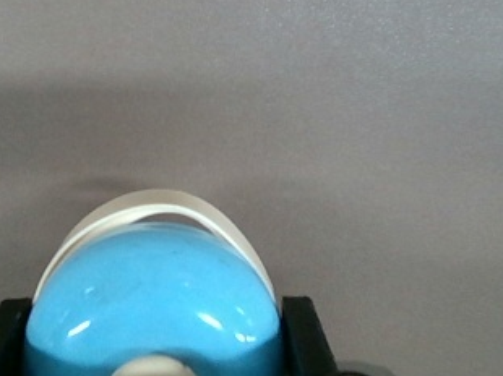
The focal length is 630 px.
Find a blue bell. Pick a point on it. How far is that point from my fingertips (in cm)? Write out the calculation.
Where the fingertips would meet: pixel (155, 325), depth ≈ 16.4 cm
Blue bell: pixel (154, 352), depth ≈ 12.2 cm
Ahead = object depth − fingertip depth = 12.2 − 16.4 = -4.2 cm
Right of the fingertips ≈ 0.3 cm
Down from the fingertips ≈ -1.0 cm
Straight-line distance = √(ahead² + right² + down²) = √((-4.2)² + 0.3² + (-1.0)²) = 4.3 cm
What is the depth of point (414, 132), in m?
0.201
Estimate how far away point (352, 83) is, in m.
0.200
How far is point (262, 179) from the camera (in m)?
0.201
